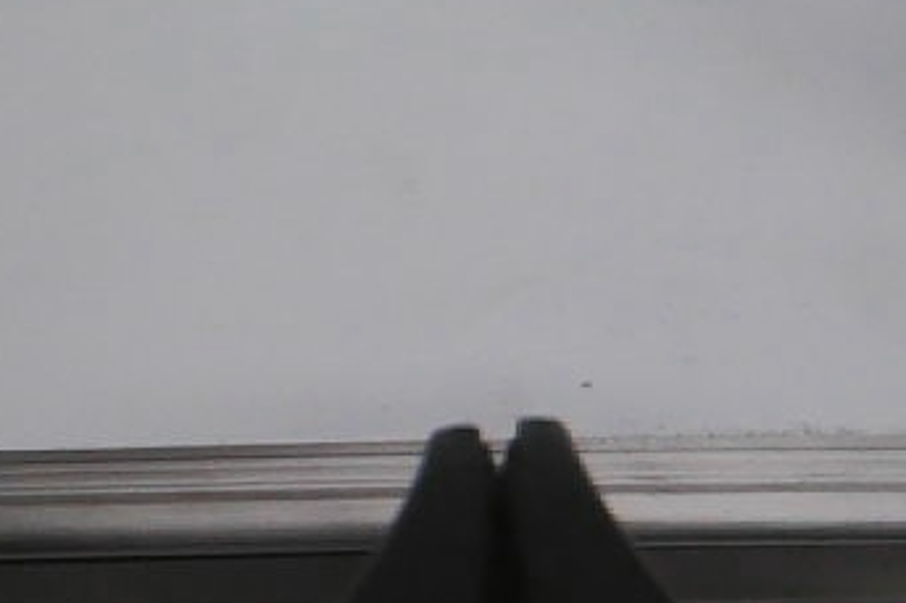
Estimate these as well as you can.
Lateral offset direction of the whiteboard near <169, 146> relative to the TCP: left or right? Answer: left
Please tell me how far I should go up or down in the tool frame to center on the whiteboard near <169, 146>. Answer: down: 2.6 cm
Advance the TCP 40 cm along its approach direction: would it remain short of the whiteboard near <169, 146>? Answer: no
